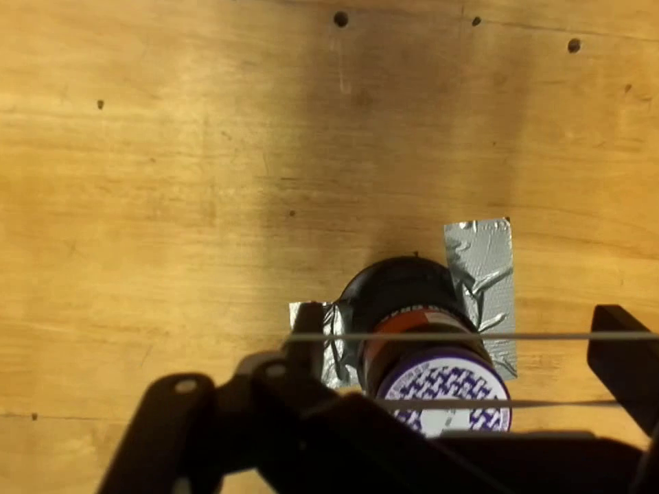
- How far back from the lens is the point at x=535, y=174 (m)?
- 0.348 m
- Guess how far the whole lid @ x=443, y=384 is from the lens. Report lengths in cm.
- 23.0 cm
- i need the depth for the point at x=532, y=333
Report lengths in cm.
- 36.9 cm
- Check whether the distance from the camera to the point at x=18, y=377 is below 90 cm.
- yes
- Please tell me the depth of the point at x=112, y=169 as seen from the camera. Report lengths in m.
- 0.348 m
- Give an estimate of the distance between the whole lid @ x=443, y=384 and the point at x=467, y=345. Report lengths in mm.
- 26 mm
